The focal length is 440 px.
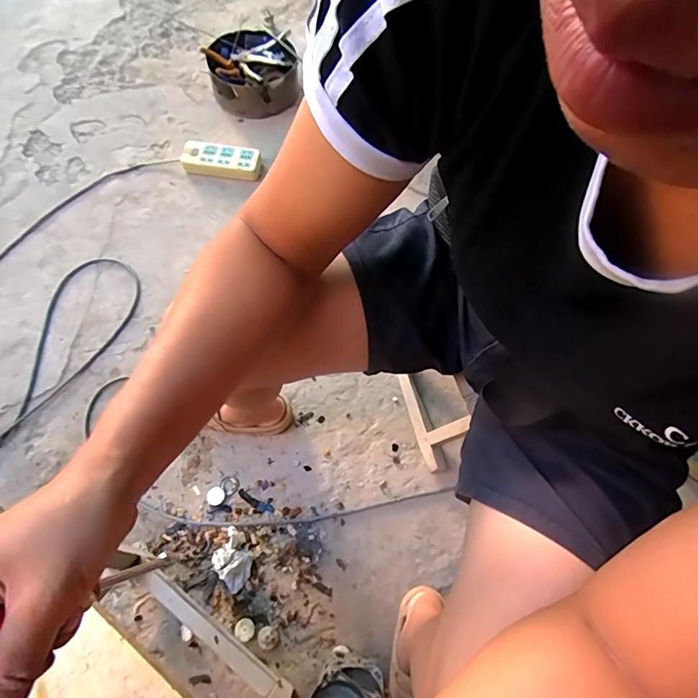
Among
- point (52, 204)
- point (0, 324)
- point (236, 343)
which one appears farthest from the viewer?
point (52, 204)

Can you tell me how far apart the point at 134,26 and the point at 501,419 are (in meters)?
1.642

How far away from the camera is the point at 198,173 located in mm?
1086

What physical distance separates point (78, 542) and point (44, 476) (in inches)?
27.50

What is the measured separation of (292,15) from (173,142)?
2.074ft

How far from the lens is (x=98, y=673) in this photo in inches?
11.95

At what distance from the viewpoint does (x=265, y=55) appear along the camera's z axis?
3.902 ft

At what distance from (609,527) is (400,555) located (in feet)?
1.509

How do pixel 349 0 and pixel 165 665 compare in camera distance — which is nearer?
pixel 349 0

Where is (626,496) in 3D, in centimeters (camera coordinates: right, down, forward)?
(23.3, 12.3, 36.9)

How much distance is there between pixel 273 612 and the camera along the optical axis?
69.2 centimetres

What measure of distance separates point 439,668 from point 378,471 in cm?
49.0

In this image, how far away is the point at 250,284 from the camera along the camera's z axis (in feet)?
1.052

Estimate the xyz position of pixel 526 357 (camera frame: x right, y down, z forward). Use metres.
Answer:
(0.162, 0.008, 0.401)

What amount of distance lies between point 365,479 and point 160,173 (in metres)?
0.888

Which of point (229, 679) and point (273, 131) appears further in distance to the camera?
point (273, 131)

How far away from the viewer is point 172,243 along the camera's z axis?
1009mm

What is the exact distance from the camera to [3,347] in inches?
33.95

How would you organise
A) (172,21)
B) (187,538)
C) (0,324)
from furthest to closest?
(172,21) > (0,324) > (187,538)

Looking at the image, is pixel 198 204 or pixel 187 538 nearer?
pixel 187 538

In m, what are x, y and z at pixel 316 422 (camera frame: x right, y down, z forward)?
(-0.061, 0.140, 0.845)

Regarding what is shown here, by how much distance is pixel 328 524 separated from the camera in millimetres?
754

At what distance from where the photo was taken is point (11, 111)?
1.139 metres
